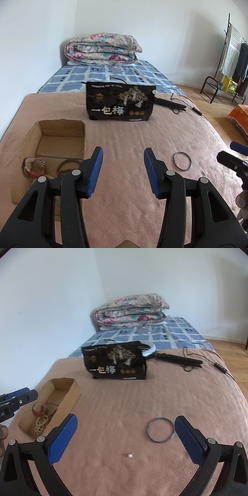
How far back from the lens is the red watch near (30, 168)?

The red watch near (30, 168) lies at roughly 22.9 centimetres from the camera.

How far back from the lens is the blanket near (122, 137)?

The blanket near (122, 137) lies at roughly 38.0 centimetres from the camera.

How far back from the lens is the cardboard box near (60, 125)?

The cardboard box near (60, 125) lies at roughly 31.9 centimetres from the camera.

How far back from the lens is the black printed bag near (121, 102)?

The black printed bag near (121, 102) lies at roughly 39.9 centimetres from the camera.

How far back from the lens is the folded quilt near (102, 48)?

The folded quilt near (102, 48) lies at roughly 92.9 centimetres from the camera.

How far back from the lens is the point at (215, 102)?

The point at (215, 102) lies at roughly 158.9 centimetres from the camera.

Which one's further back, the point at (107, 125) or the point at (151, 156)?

Between the point at (107, 125) and the point at (151, 156), the object deeper in the scene is the point at (107, 125).

